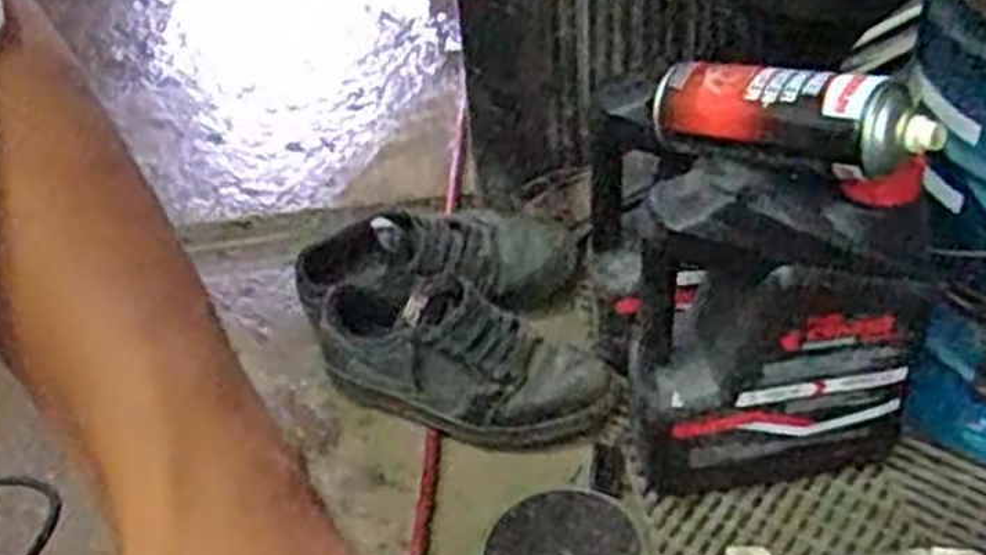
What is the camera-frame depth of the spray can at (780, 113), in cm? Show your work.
Opposite edges: (651, 109), (946, 134)
Actual size parallel to the image plane ≈ 19.7 cm
Size in pixels = √((946 − 651)² + (134 − 109)²) = 296 px
Focal length ≈ 1100 px
Distance from the camera = focal length × actual size / size in pixels = 1100 × 19.7 / 296 = 73.2 cm
